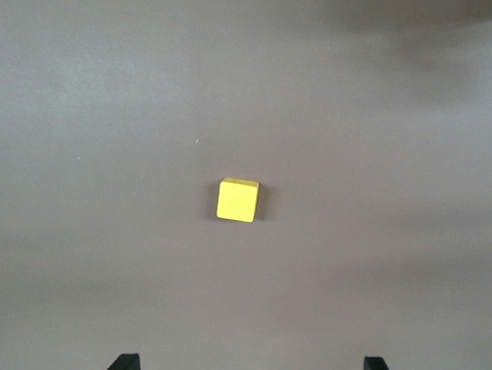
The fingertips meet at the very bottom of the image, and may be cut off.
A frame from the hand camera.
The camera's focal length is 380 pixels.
Input: Need the vertical delta between the gripper's pointing axis and the block @ (237, 192) in gripper coordinates. Reply in plain English.
Output: Approximately 67 mm up.
Input: Is it a move to the right to line the TCP up with the block @ (237, 192)?
Output: no
